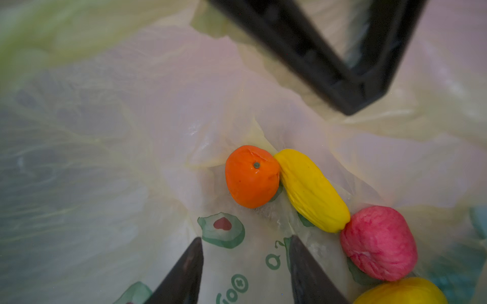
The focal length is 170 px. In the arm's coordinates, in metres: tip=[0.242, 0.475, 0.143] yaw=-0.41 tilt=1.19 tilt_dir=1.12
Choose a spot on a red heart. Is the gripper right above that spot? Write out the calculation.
Red heart: at (222, 223)
Where the gripper would land: (232, 277)
Offset right in the picture ~ -0.015 m
Offset up in the picture ~ 0.054 m
Picture right, in the arm's axes = (cos(yaw), sin(yaw)) = (cos(-0.41), sin(-0.41)) = (0.917, -0.399)
Picture up, in the arm's axes = (-sin(yaw), cos(yaw)) = (0.399, 0.917)
Move = offset right * picture right + offset up * picture up = -0.015 * (0.917, -0.399) + 0.054 * (0.399, 0.917) = (0.008, 0.056) m
New position = tip + move = (0.242, 0.475) + (0.008, 0.056) = (0.250, 0.531) m
Length of the move = sqrt(0.008**2 + 0.056**2) = 0.057 m
Lined up (within 0.02 m)? 0.057 >= 0.02, so no
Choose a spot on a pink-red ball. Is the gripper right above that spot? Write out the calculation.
Pink-red ball: at (378, 243)
Where the gripper would land: (232, 277)
Offset right in the picture ~ 0.142 m
Offset up in the picture ~ 0.020 m
Picture right, in the arm's axes = (cos(yaw), sin(yaw)) = (cos(-0.41), sin(-0.41)) = (0.917, -0.399)
Picture up, in the arm's axes = (-sin(yaw), cos(yaw)) = (0.399, 0.917)
Move = offset right * picture right + offset up * picture up = 0.142 * (0.917, -0.399) + 0.020 * (0.399, 0.917) = (0.138, -0.038) m
New position = tip + move = (0.242, 0.475) + (0.138, -0.038) = (0.380, 0.437) m
Length of the move = sqrt(0.138**2 + (-0.038)**2) = 0.143 m
Lined up (within 0.02 m)? 0.143 >= 0.02, so no
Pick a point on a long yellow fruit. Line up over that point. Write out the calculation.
Long yellow fruit: at (312, 189)
Where the gripper would land: (232, 277)
Offset right in the picture ~ 0.093 m
Offset up in the picture ~ 0.079 m
Picture right, in the arm's axes = (cos(yaw), sin(yaw)) = (cos(-0.41), sin(-0.41)) = (0.917, -0.399)
Picture up, in the arm's axes = (-sin(yaw), cos(yaw)) = (0.399, 0.917)
Move = offset right * picture right + offset up * picture up = 0.093 * (0.917, -0.399) + 0.079 * (0.399, 0.917) = (0.117, 0.035) m
New position = tip + move = (0.242, 0.475) + (0.117, 0.035) = (0.359, 0.510) m
Length of the move = sqrt(0.117**2 + 0.035**2) = 0.122 m
Lined up already (within 0.02 m)? 0.122 >= 0.02, so no
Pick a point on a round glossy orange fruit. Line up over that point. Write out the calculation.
Round glossy orange fruit: at (251, 176)
Where the gripper would land: (232, 277)
Offset right in the picture ~ 0.017 m
Offset up in the picture ~ 0.084 m
Picture right, in the arm's axes = (cos(yaw), sin(yaw)) = (cos(-0.41), sin(-0.41)) = (0.917, -0.399)
Picture up, in the arm's axes = (-sin(yaw), cos(yaw)) = (0.399, 0.917)
Move = offset right * picture right + offset up * picture up = 0.017 * (0.917, -0.399) + 0.084 * (0.399, 0.917) = (0.049, 0.070) m
New position = tip + move = (0.242, 0.475) + (0.049, 0.070) = (0.291, 0.545) m
Length of the move = sqrt(0.049**2 + 0.070**2) = 0.085 m
Lined up already (within 0.02 m)? 0.085 >= 0.02, so no
